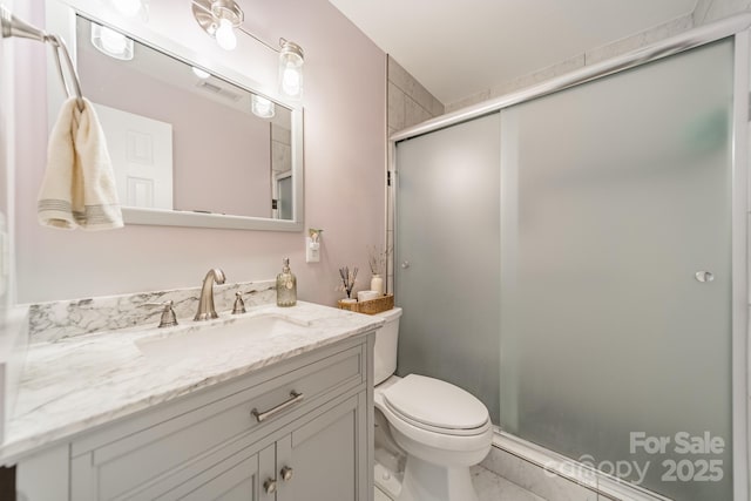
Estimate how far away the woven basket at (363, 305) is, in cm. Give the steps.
Edge pixels: (338, 307), (394, 302)
Real size ~ 28.0 cm
Size in the image = sqrt((394 - 338)**2 + (307 - 302)**2) = 56 px
Focal length ~ 270 px
Depth = focal length * real size / size in the image = 270 * 28.0 / 56 = 135.0 cm
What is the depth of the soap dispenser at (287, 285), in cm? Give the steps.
Edge pixels: (286, 258), (286, 307)
Real size ~ 19.0 cm
Size in the image = 307 - 258 = 49 px
Depth = focal length * real size / size in the image = 270 * 19.0 / 49 = 104.7 cm
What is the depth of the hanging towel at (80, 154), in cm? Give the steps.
Edge pixels: (71, 96), (96, 229)
Real size ~ 26.6 cm
Size in the image = sqrt((96 - 71)**2 + (229 - 96)**2) = 135 px
Depth = focal length * real size / size in the image = 270 * 26.6 / 135 = 53.2 cm
